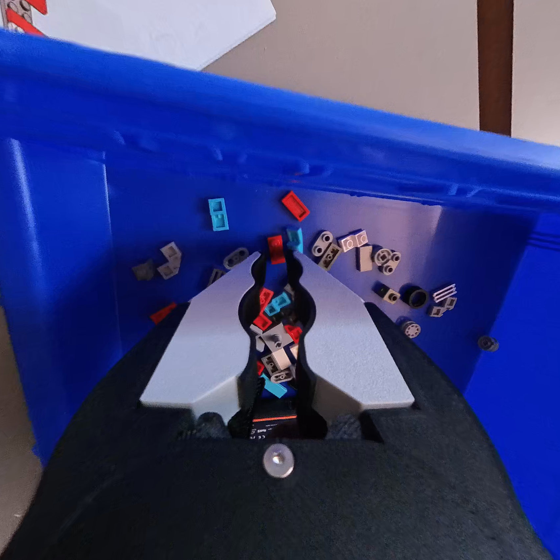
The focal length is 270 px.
depth of point (252, 66)
125 mm
Need the camera-distance difference: point (471, 337) minus point (92, 127).
142 mm
Estimate the distance from the camera to point (542, 200).
90 mm
How far is point (185, 325) from where the picture was taken?
85 mm
What is the distance between the camera and point (444, 227)?
168 mm
How far is point (291, 503) from where the picture was taken?
45 mm
Taking depth into account, what's the distance between point (185, 325) and point (542, 200)?
126 mm
